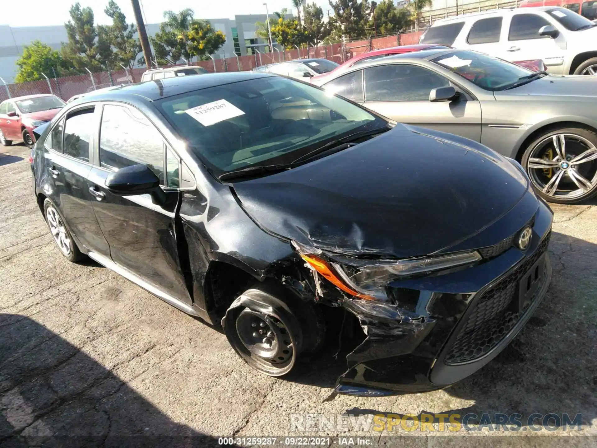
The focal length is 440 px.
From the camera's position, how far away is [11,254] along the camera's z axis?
5211mm

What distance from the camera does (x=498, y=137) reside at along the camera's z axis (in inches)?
173

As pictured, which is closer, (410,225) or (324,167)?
(410,225)

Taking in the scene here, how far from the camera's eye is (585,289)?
9.55ft

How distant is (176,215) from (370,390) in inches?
57.4

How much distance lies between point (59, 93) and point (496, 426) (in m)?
28.7

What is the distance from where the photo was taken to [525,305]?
2.25m

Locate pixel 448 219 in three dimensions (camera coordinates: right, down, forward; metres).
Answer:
(0.72, -0.02, 2.10)

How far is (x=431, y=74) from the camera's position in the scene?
494 cm

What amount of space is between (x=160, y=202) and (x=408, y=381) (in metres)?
1.73

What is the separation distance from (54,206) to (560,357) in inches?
170

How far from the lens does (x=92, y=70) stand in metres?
50.0

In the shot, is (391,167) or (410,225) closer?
(410,225)

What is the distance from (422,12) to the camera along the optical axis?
1977 inches

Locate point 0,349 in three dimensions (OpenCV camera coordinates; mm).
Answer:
(-2271, 959, 3367)

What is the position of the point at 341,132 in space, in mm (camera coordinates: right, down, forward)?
(304, -641, 3090)

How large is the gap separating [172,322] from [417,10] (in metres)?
54.6

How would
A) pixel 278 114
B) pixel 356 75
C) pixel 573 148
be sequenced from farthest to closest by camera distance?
pixel 356 75 > pixel 573 148 > pixel 278 114

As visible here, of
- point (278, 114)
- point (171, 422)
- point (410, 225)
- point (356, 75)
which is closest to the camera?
point (410, 225)

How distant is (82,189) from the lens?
3.51m

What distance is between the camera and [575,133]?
12.9 ft

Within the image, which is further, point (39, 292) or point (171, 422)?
point (39, 292)

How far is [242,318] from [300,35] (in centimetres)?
5276
